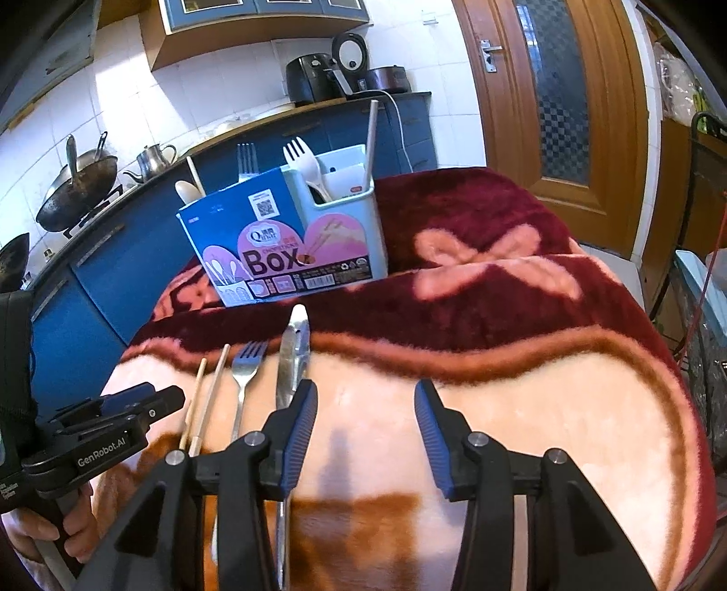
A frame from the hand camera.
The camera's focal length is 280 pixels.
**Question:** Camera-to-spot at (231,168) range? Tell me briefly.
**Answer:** Close to 59.5 cm.

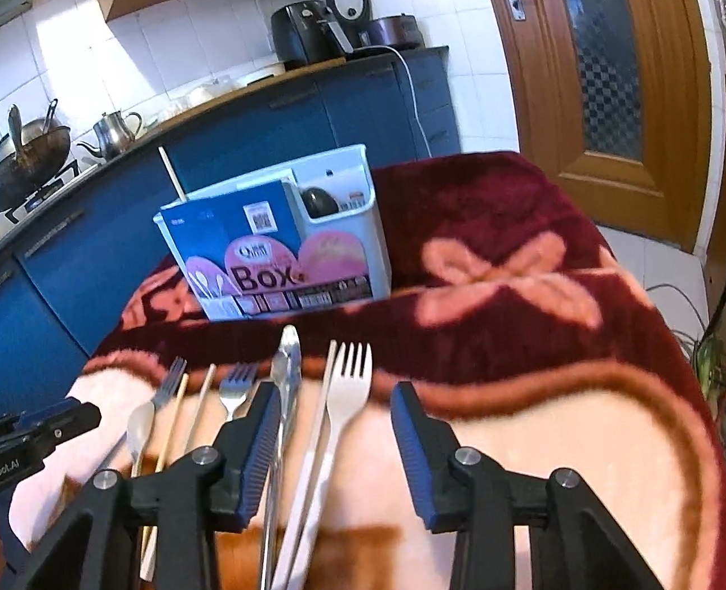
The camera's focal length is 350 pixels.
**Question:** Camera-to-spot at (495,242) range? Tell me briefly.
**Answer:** Close to 30.8 cm.

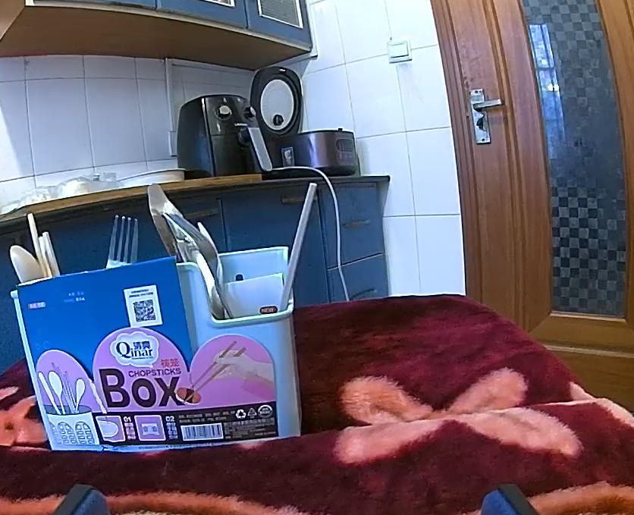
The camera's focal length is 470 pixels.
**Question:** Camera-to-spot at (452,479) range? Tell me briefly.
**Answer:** Close to 20.2 cm.

